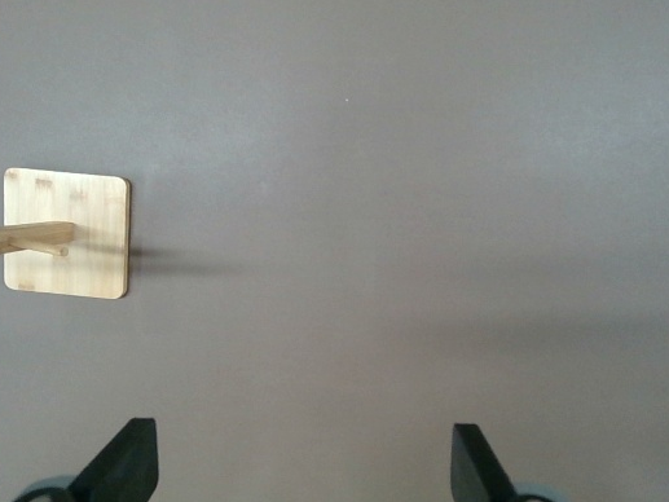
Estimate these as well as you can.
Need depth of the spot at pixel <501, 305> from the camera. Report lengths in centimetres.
The depth is 65.3 cm.
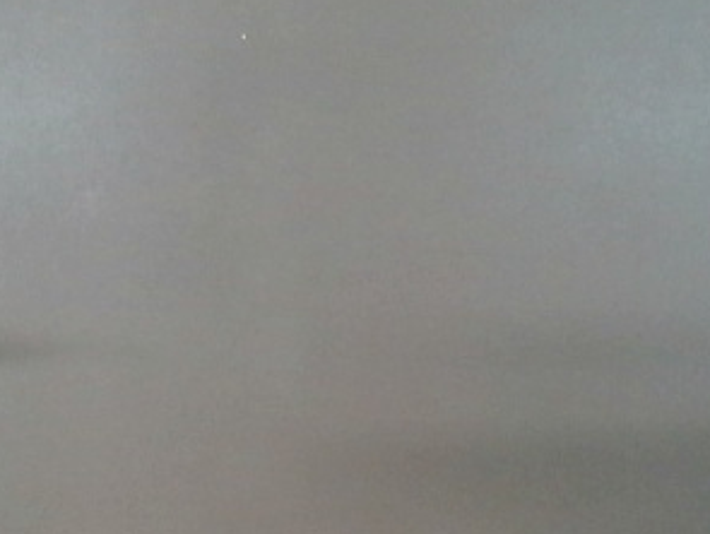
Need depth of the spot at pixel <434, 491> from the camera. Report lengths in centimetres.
The depth is 67.0 cm.
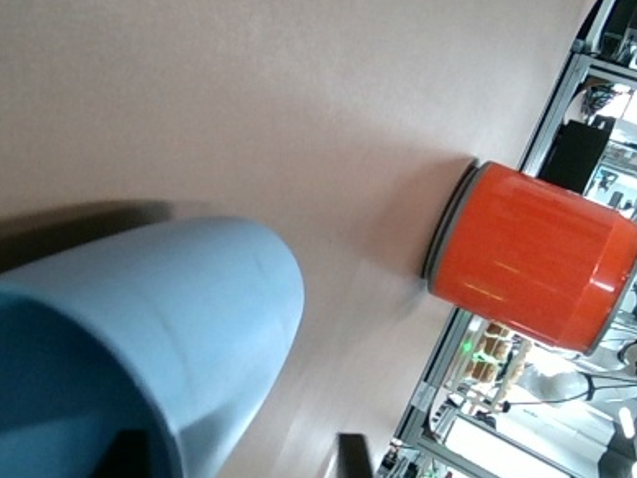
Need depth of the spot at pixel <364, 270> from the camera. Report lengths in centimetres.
The depth is 52.2 cm.
